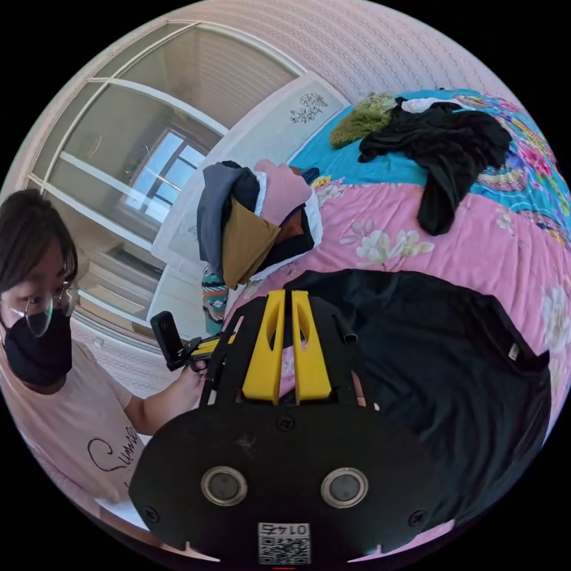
distance from camera to point column 172, row 219	36.1 inches
point column 305, row 221 → point column 319, row 256 length	4.3 inches
est. distance point column 392, row 351 to point column 307, row 382	10.1 inches
point column 334, row 154 minus point column 358, row 151 depth	5.1 inches
point column 307, row 382 distance from viewpoint	2.4 inches
point column 392, row 351 depth	9.3 inches
